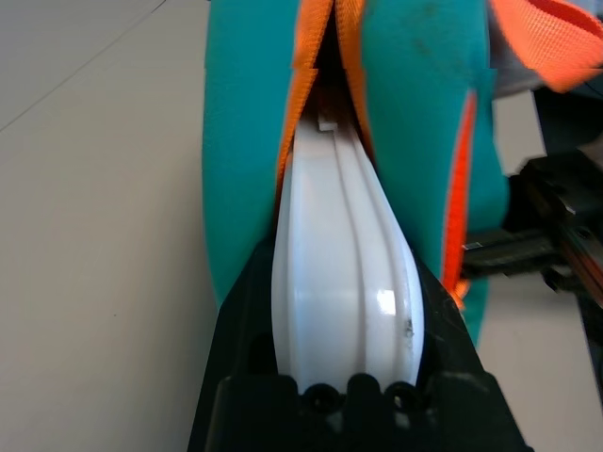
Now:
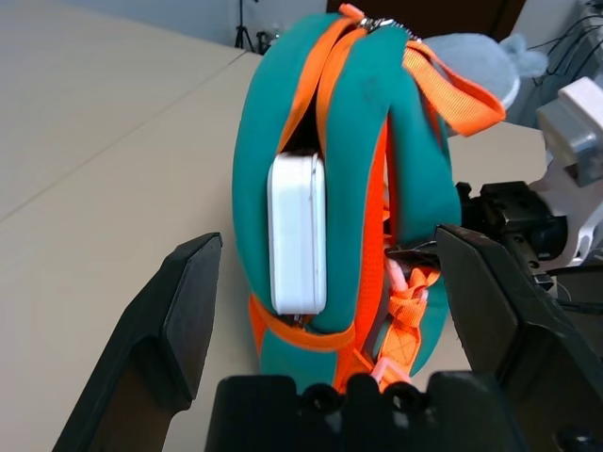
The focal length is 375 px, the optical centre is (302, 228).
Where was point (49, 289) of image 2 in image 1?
out of view
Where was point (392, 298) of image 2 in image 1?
hidden
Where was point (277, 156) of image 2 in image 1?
moved
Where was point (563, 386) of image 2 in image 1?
on the gripper
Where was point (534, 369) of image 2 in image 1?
on the gripper
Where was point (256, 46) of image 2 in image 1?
out of view
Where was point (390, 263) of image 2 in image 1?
hidden
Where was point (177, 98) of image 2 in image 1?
[90, 58]
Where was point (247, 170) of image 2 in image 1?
moved
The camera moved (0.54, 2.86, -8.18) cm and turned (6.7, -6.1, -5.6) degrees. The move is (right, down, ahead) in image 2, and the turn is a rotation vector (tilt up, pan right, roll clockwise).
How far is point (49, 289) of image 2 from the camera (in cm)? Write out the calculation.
Match in image 1: out of view, so can't triangulate
Estimated depth ≈ 33.3 cm
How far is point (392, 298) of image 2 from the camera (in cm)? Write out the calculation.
Match in image 1: hidden, so can't triangulate
Estimated depth ≈ 25.2 cm
